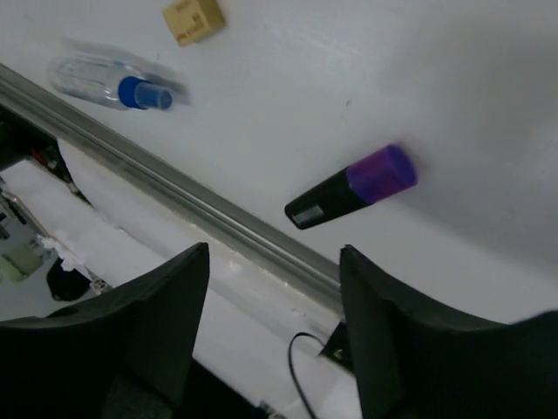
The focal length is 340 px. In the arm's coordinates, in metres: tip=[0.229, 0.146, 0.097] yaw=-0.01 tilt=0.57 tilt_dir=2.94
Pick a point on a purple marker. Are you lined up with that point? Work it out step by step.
Purple marker: pixel (384, 174)
Going straight down, the gripper lands at: (355, 154)
Gap right in the picture ≈ 0.023 m
Gap up in the picture ≈ 0.004 m
Picture right, in the arm's axes = (cos(yaw), sin(yaw)) = (cos(-0.01), sin(-0.01)) = (1.000, -0.010)
Picture up, in the arm's axes = (-sin(yaw), cos(yaw)) = (0.010, 1.000)
Move = gap right * picture right + gap up * picture up = 0.023 * (1.000, -0.010) + 0.004 * (0.010, 1.000) = (0.023, 0.004) m
Target = tip + move = (0.229, 0.146) + (0.023, 0.004) = (0.252, 0.150) m
Distance to move = sqrt(0.023^2 + 0.004^2) = 0.023 m
Lined up (within 0.02 m)? 0.023 >= 0.02, so no
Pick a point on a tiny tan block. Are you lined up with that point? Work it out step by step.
Tiny tan block: pixel (193, 19)
Going straight down, the gripper lands at: (355, 154)
Gap right in the picture ≈ -0.102 m
Gap up in the picture ≈ 0.061 m
Picture right, in the arm's axes = (cos(yaw), sin(yaw)) = (cos(-0.01), sin(-0.01)) = (1.000, -0.010)
Picture up, in the arm's axes = (-sin(yaw), cos(yaw)) = (0.010, 1.000)
Move = gap right * picture right + gap up * picture up = -0.102 * (1.000, -0.010) + 0.061 * (0.010, 1.000) = (-0.101, 0.062) m
Target = tip + move = (0.229, 0.146) + (-0.101, 0.062) = (0.128, 0.208) m
Distance to move = sqrt((-0.101)^2 + 0.062^2) = 0.119 m
Lined up (within 0.02 m)? 0.119 >= 0.02, so no
